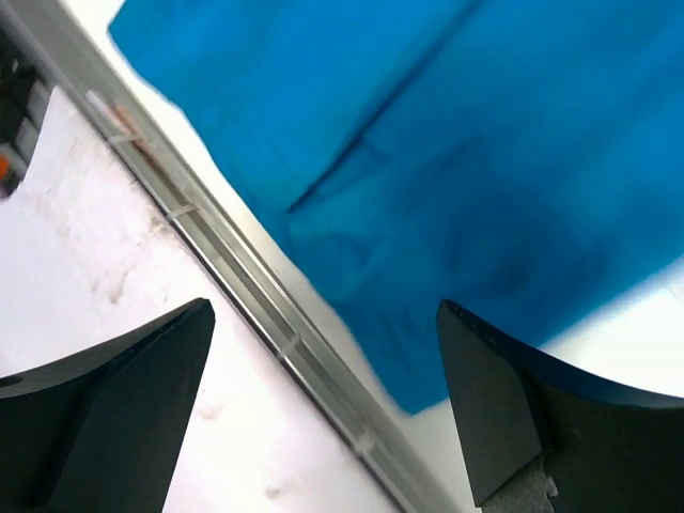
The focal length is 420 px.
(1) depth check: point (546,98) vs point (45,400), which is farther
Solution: point (546,98)
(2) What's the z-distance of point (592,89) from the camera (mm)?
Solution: 125 millimetres
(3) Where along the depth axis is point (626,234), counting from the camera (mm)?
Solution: 135 millimetres
